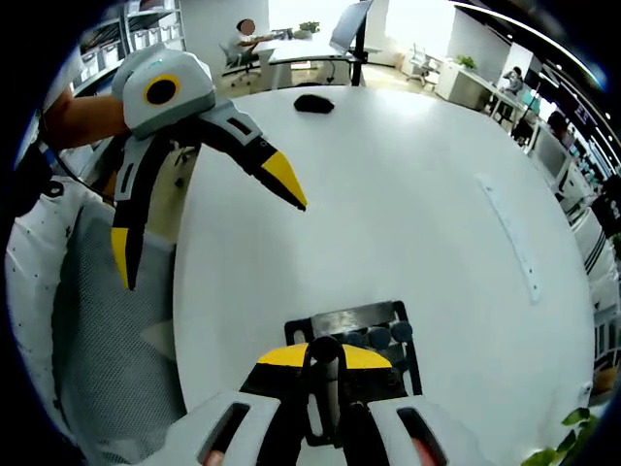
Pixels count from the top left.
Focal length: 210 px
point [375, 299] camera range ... 228 mm
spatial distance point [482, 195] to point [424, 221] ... 197 mm
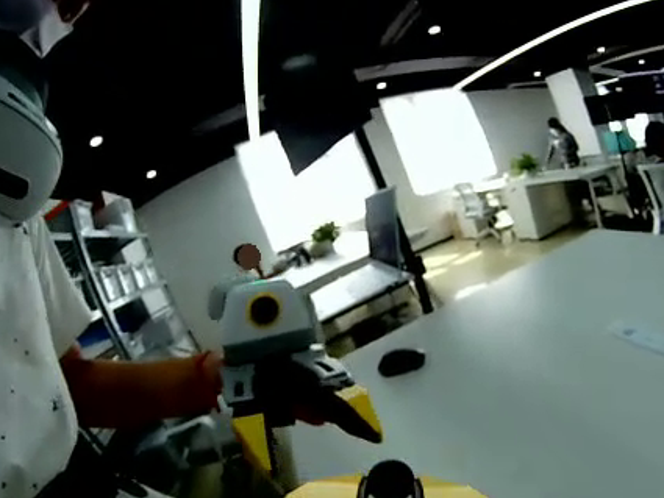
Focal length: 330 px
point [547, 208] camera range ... 3429 mm
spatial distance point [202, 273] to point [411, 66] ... 3898 mm
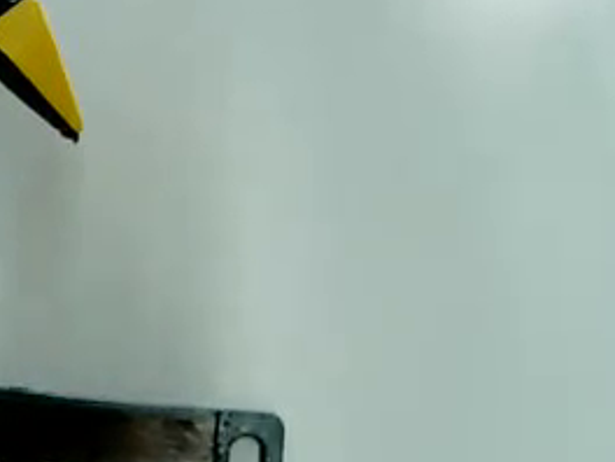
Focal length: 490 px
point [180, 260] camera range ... 199 mm
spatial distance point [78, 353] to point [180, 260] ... 57 mm
